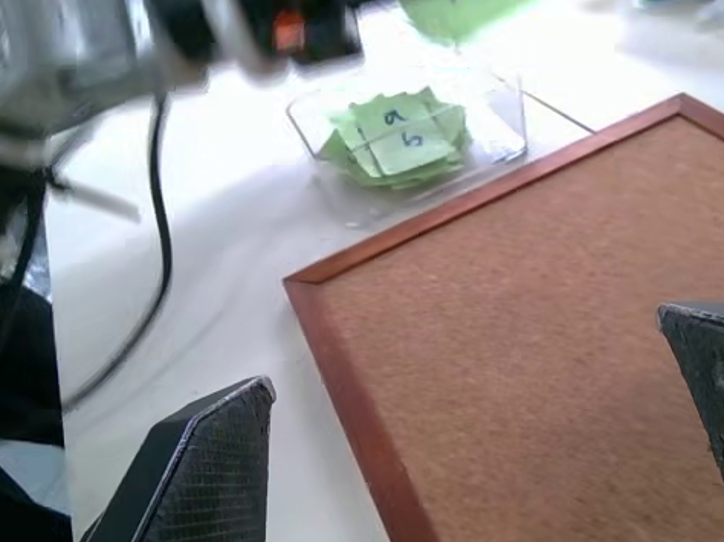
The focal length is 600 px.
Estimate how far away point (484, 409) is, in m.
0.280
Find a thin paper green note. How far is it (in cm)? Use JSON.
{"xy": [399, 141], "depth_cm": 41.0}
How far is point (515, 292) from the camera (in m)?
0.325
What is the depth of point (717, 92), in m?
0.425
